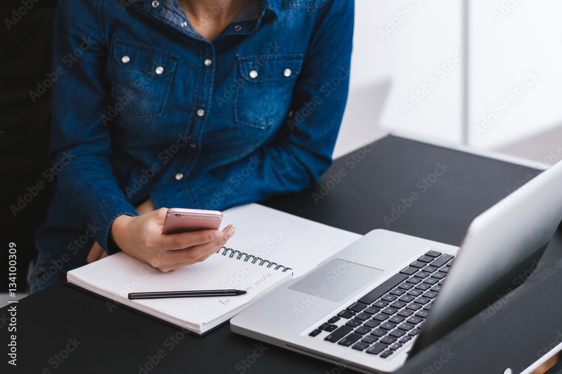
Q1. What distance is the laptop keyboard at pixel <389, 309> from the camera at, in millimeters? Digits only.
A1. 1011

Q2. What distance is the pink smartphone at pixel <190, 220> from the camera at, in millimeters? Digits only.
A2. 1082

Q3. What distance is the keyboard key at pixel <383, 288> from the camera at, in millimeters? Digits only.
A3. 1051

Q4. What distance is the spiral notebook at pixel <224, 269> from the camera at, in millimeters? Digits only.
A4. 1114

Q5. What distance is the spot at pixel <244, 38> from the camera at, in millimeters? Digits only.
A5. 1311

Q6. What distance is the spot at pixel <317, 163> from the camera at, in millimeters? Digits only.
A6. 1393

